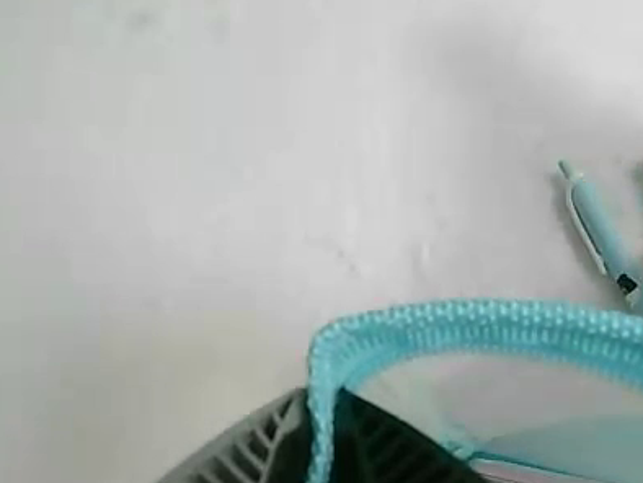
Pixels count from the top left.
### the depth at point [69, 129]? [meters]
~0.328 m

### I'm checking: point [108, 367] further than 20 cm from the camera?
Yep

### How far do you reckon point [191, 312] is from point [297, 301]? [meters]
~0.044 m

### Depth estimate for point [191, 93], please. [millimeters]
~321 mm

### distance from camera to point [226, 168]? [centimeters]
~31.1 cm

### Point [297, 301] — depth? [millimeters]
~295 mm

